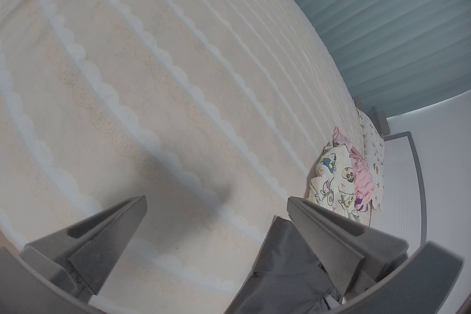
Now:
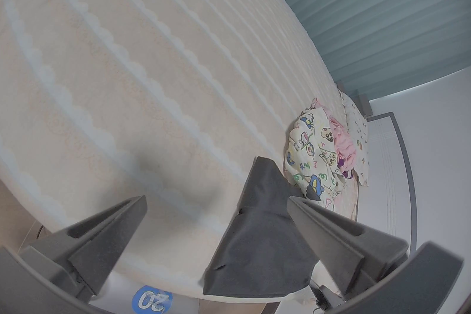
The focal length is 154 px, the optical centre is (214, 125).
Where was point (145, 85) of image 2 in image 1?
[160, 159]
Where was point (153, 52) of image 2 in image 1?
[168, 113]
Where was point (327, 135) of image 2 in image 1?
[348, 176]
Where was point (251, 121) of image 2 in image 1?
[274, 177]
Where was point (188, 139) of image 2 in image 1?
[207, 215]
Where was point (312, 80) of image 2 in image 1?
[334, 106]
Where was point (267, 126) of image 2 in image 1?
[289, 177]
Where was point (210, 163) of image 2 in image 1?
[229, 234]
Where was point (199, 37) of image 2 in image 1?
[221, 81]
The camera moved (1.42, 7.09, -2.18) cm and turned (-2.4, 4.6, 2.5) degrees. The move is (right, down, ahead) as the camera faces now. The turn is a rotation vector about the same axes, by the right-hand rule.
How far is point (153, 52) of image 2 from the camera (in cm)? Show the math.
Same point in image 1: (168, 113)
Lens distortion: too large to triangulate
Depth by eye ≈ 16.6 cm
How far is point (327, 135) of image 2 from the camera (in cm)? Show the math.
Same point in image 1: (348, 176)
Lens distortion: too large to triangulate
Depth by eye ≈ 34.7 cm
